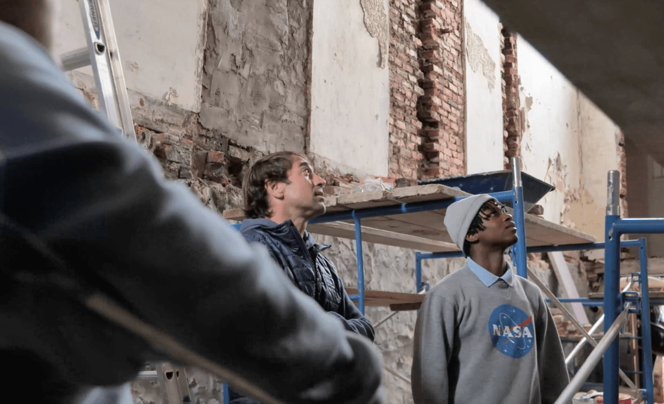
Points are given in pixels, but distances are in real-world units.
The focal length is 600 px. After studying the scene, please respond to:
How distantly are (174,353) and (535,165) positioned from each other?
27.6 feet

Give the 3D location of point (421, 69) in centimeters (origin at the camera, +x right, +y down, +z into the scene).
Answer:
(90, -134, 607)

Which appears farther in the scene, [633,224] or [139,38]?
[139,38]

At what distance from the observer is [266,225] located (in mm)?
2277

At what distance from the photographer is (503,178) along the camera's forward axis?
344 cm

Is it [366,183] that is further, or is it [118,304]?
[366,183]

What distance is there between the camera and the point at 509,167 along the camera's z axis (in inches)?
299

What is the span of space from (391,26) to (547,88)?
4043 mm

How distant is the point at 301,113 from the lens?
466 centimetres

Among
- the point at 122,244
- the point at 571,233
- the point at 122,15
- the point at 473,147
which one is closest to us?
the point at 122,244

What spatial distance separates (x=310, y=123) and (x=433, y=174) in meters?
1.66

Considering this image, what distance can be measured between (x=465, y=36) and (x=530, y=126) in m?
2.09

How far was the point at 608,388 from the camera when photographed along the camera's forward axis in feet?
5.99

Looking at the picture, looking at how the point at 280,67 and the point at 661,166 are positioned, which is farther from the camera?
the point at 280,67

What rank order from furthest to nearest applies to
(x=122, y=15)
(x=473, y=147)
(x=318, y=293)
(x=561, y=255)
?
1. (x=561, y=255)
2. (x=473, y=147)
3. (x=122, y=15)
4. (x=318, y=293)

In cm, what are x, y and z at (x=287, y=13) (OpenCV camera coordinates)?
(-34, -144, 459)

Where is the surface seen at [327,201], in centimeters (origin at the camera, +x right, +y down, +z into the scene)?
(-2, 0, 304)

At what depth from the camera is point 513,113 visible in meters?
7.68

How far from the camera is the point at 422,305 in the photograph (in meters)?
2.20

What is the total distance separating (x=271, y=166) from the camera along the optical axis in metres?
2.51

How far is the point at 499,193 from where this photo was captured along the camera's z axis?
312 centimetres

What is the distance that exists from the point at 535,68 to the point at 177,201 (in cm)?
858

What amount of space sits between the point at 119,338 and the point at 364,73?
5.07m
